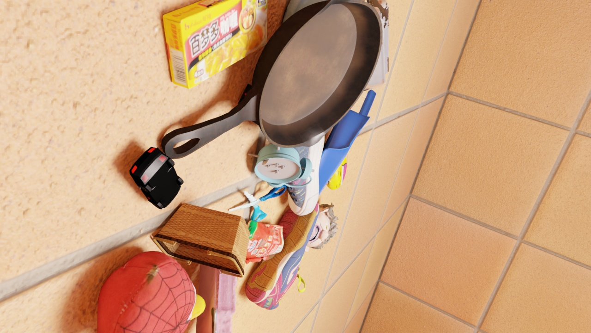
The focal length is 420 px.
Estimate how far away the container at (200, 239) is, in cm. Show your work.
Edge pixels: (152, 235), (245, 260)
Physical size ≈ 12.4 cm
Apparent size = √((245 − 152)² + (260 − 235)²) = 96 px
Depth = focal length × physical size / apparent size = 420 × 12.4 / 96 = 54.2 cm
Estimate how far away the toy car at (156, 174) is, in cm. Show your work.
Edge pixels: (138, 158), (176, 196)
Physical size ≈ 5.9 cm
Apparent size = √((176 − 138)² + (196 − 158)²) = 54 px
Depth = focal length × physical size / apparent size = 420 × 5.9 / 54 = 45.9 cm
